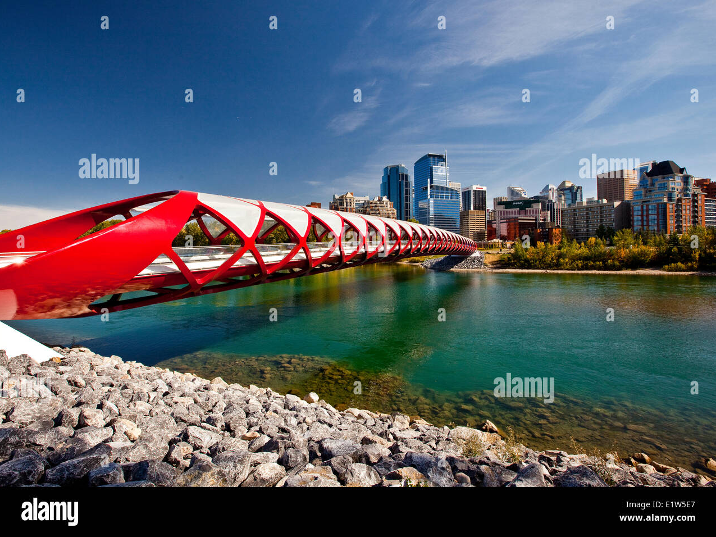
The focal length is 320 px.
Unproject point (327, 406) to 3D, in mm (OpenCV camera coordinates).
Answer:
(-730, 3326, 7651)

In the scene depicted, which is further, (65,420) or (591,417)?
(591,417)

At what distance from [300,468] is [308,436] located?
126 centimetres

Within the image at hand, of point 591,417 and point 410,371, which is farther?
point 410,371

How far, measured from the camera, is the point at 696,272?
38665 millimetres

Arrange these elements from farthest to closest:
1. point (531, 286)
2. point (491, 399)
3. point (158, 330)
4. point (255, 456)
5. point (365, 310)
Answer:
point (531, 286) → point (365, 310) → point (158, 330) → point (491, 399) → point (255, 456)

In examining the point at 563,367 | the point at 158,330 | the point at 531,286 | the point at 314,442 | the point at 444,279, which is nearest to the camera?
the point at 314,442

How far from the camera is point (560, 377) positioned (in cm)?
994

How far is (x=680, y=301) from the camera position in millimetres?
21753

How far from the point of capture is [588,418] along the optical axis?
24.8 ft

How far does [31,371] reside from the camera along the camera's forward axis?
22.6 feet

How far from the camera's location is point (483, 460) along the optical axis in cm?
484

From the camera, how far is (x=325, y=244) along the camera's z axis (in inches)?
546

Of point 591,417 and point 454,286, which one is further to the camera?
point 454,286

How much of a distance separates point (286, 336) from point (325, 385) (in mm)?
5671

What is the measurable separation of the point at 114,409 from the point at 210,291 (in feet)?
13.2

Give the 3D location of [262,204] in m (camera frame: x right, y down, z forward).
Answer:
(-3.06, -2.06, 10.22)

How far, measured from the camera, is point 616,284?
105 feet

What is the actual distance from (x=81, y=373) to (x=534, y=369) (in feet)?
41.4

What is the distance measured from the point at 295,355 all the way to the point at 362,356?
2534 mm

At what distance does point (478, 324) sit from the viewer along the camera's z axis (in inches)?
675

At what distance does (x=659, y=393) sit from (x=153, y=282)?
13.5m

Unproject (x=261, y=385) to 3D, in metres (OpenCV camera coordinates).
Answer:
(-2.84, 3.44, 9.41)
